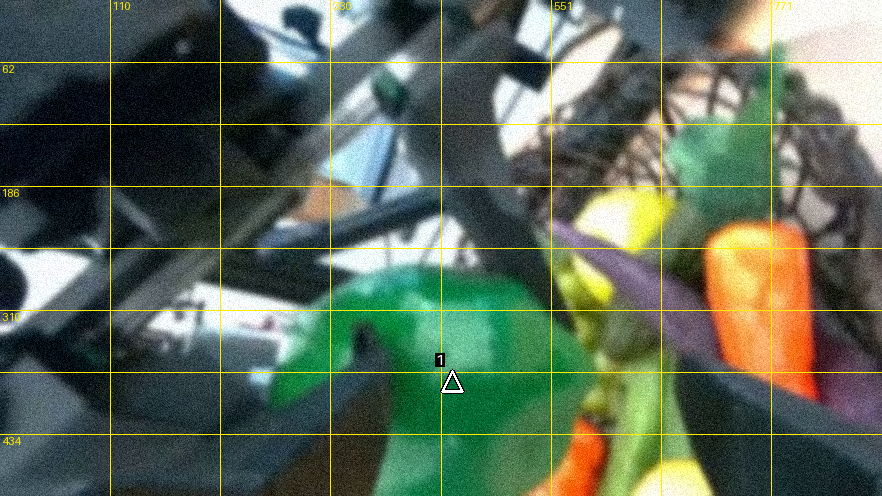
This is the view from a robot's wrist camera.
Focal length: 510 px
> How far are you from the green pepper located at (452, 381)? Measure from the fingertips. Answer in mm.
19 millimetres
